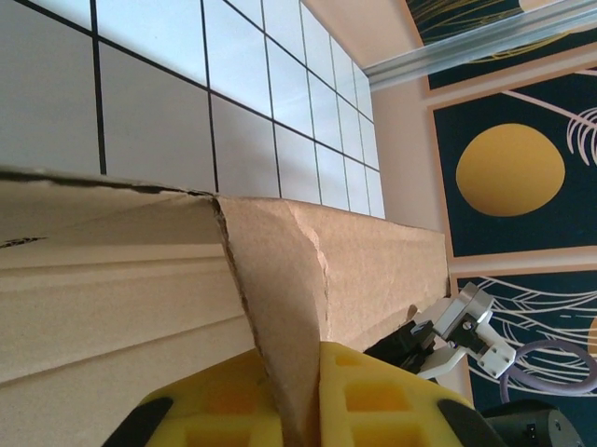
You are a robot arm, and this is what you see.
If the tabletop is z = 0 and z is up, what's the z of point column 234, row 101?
Approximately 0.000 meters.
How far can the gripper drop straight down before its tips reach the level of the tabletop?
Approximately 0.151 meters.
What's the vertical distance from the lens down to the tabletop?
Approximately 0.199 meters.
